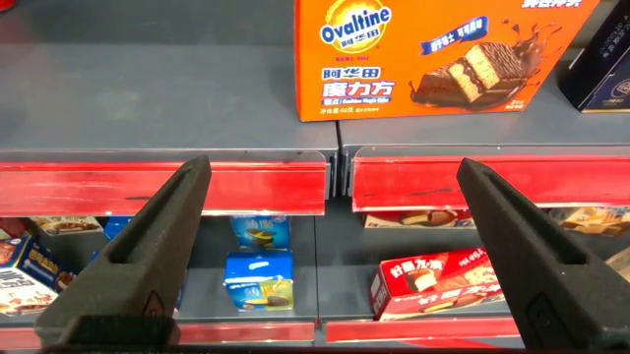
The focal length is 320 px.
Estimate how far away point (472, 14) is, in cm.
18.5
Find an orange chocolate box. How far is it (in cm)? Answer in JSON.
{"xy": [444, 59], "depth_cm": 20.8}
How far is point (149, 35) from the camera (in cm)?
31.3
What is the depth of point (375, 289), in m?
0.518
